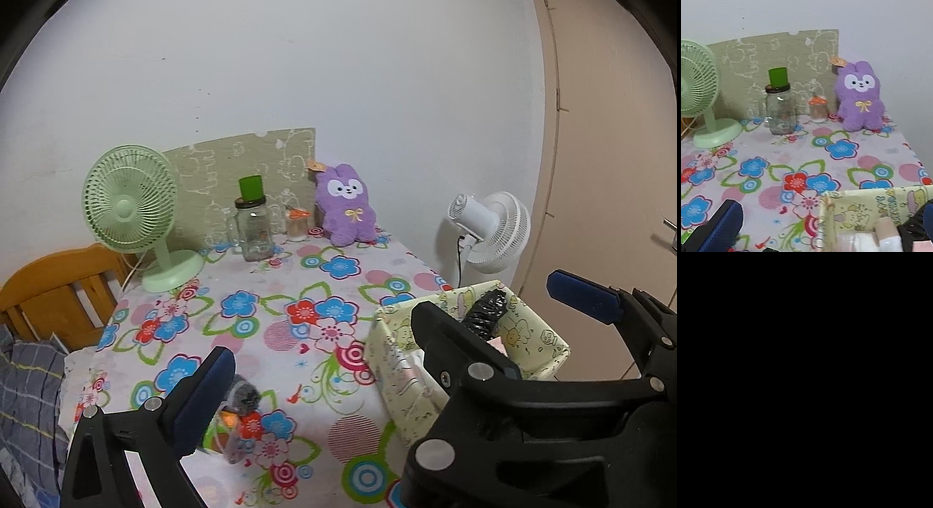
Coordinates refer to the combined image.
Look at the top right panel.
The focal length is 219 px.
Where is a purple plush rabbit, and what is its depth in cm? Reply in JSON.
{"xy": [861, 97], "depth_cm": 61.3}
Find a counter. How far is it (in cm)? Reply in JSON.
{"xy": [778, 159], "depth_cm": 52.2}
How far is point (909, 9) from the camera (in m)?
0.598
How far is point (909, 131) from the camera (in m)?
0.824
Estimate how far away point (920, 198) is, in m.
0.279
